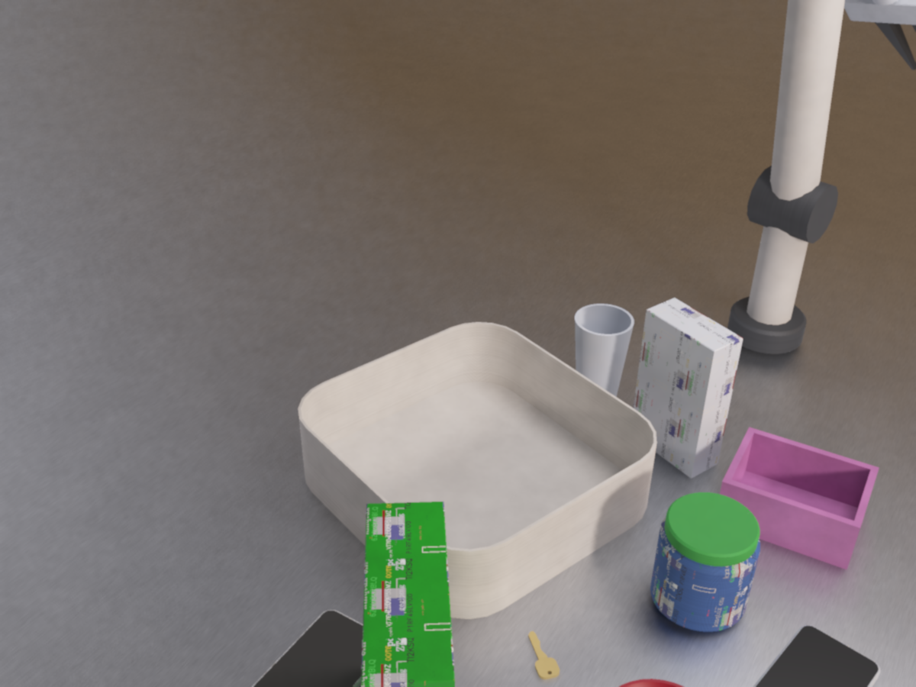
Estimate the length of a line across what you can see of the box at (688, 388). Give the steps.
True size ~ 10.4 cm
Edge pixels: (638, 379), (730, 397)
Apparent size = sqrt((730 - 638)**2 + (397 - 379)**2) = 94 px
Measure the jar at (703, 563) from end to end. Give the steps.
True size ~ 12.5 cm
Edge pixels: (688, 628), (720, 495)
Apparent size = sqrt((720 - 688)**2 + (628 - 495)**2) = 137 px
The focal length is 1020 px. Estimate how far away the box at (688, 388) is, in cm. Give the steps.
Depth = focal length * true size / apparent size = 1020 * 10.4 / 94 = 112.9 cm
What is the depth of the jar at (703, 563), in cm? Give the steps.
Depth = focal length * true size / apparent size = 1020 * 12.5 / 137 = 93.1 cm
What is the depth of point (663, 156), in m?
1.82
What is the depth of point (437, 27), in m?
2.43
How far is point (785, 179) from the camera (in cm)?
118.6
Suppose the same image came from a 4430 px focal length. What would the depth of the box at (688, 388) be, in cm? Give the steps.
Depth = focal length * true size / apparent size = 4430 * 10.4 / 94 = 490.1 cm
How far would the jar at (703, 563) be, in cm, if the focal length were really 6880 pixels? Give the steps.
Depth = focal length * true size / apparent size = 6880 * 12.5 / 137 = 627.7 cm
